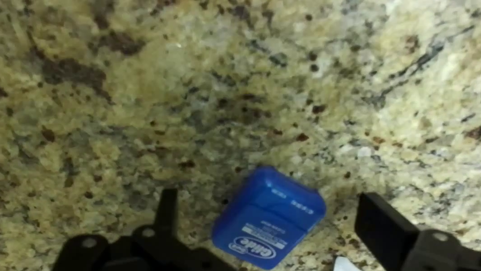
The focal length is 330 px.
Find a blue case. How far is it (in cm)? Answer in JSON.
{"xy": [267, 221], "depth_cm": 16.0}
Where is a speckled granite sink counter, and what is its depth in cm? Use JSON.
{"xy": [79, 135], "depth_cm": 15.9}
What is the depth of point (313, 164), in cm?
16.5
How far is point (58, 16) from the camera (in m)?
0.134
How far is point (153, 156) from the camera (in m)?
0.164
